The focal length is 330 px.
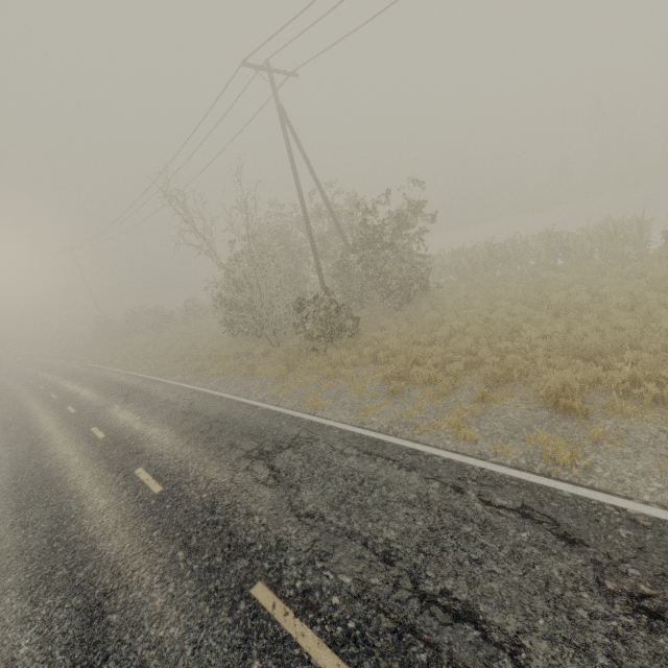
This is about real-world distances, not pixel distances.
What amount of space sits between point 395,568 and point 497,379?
5.15 meters

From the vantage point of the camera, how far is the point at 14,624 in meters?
5.46

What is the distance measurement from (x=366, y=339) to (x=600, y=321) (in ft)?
24.1

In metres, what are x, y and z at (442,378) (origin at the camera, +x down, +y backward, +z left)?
(1.18, -8.92, -2.89)

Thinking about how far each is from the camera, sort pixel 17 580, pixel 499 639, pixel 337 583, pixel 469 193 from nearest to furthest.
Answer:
1. pixel 499 639
2. pixel 337 583
3. pixel 17 580
4. pixel 469 193

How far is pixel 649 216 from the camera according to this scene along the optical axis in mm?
21500

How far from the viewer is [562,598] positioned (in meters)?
3.62

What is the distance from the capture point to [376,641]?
372cm

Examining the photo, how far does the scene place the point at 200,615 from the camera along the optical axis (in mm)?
4605

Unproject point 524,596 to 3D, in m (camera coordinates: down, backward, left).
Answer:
(2.93, -3.73, -2.13)

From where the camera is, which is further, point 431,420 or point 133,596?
point 431,420

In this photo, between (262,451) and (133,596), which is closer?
(133,596)

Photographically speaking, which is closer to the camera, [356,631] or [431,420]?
[356,631]

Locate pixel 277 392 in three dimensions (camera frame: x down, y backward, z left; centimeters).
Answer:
(203, -1152, 196)

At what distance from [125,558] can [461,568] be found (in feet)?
18.9

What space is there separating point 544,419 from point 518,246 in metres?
14.3

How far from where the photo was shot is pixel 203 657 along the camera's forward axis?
13.4 feet

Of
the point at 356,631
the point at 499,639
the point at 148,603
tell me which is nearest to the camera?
the point at 499,639

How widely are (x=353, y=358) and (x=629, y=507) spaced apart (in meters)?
8.45

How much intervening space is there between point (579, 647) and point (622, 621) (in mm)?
533

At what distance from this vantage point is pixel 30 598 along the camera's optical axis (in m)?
5.86

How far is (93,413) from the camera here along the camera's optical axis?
14.7 metres
